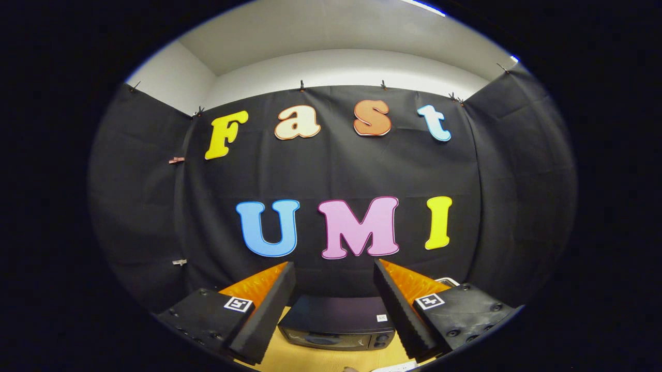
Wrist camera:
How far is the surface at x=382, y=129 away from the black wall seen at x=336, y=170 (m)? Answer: I'd say 0.344 m.
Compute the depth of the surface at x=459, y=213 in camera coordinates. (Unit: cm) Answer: 73.3 cm from the camera.
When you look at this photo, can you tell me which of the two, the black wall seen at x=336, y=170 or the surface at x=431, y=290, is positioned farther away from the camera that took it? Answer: Looks like the black wall seen at x=336, y=170.
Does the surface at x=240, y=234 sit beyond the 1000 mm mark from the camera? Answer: nope
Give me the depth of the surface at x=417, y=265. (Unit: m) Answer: Looks like 0.703 m.
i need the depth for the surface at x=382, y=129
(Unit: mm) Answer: About 785 mm.
